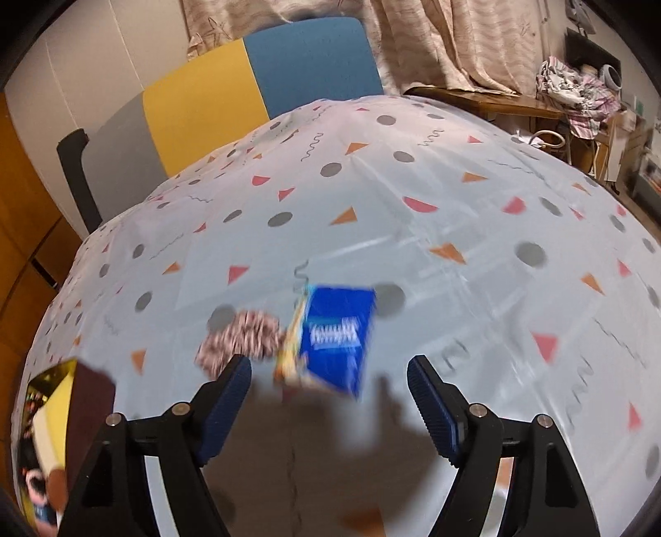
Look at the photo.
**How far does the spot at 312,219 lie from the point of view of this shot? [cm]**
Roughly 27.6 cm.

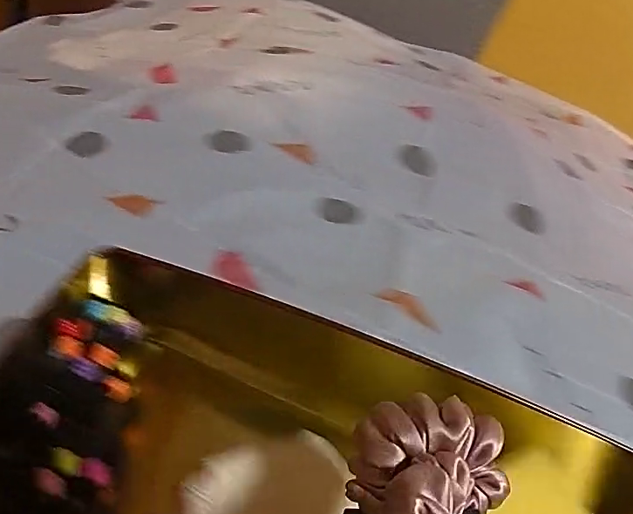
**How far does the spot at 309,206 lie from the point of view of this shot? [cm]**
Roughly 34.4 cm.

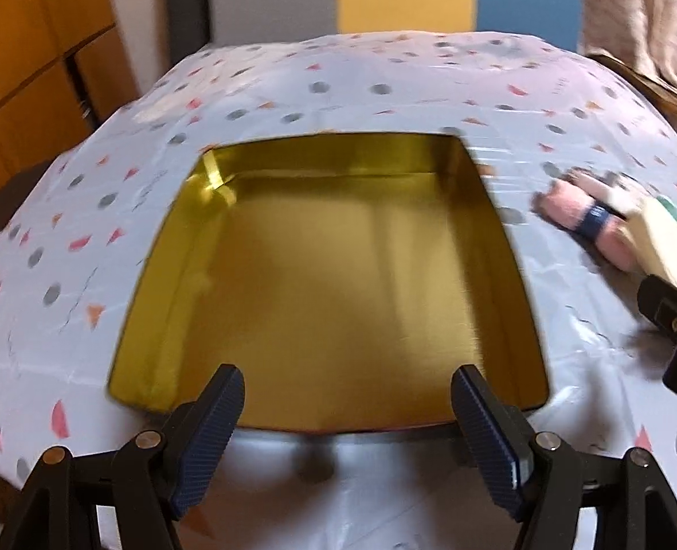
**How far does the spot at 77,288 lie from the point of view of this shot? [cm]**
Roughly 31.4 cm.

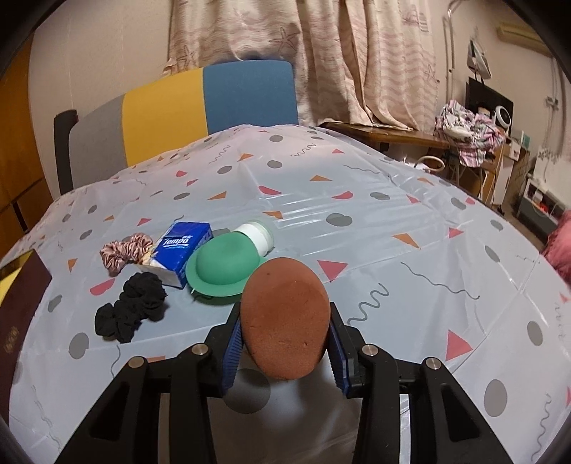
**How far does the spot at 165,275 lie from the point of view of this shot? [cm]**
Roughly 17.7 cm.

